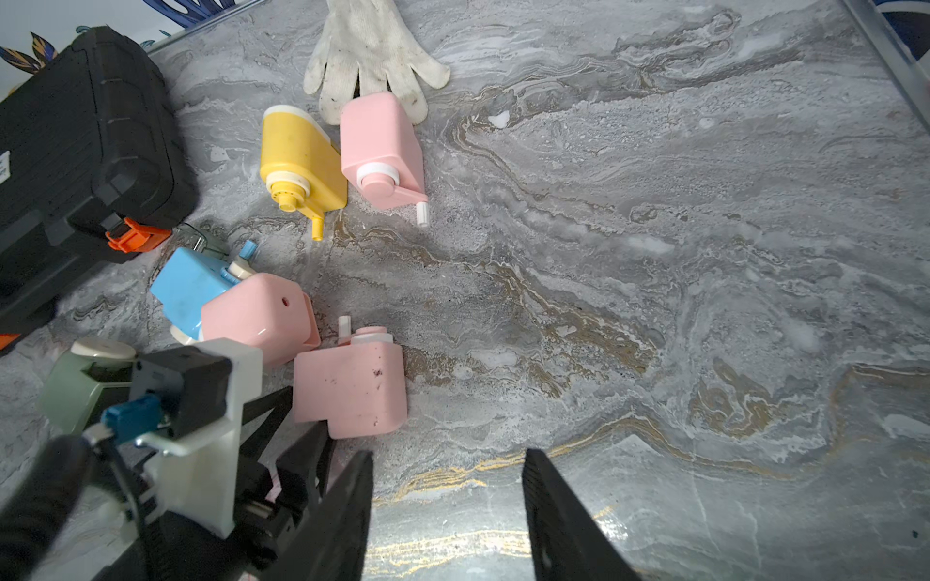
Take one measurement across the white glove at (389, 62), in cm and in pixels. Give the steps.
True size ~ 14.2 cm
Edges: (309, 62), (438, 62)
Apparent size = 438 - 309 = 129 px
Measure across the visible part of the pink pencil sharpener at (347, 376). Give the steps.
True size ~ 10.7 cm
Edges: (343, 316), (352, 437)
Apparent size = sqrt((352 - 343)**2 + (437 - 316)**2) = 121 px
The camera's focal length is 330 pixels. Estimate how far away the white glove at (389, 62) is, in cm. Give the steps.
Distance from the camera = focal length * true size / apparent size = 330 * 14.2 / 129 = 36.3 cm
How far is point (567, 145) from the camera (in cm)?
31.5
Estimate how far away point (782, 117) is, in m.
0.28
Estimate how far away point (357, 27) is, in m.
0.37
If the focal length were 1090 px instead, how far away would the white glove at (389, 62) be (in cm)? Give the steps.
Distance from the camera = focal length * true size / apparent size = 1090 * 14.2 / 129 = 120.0 cm
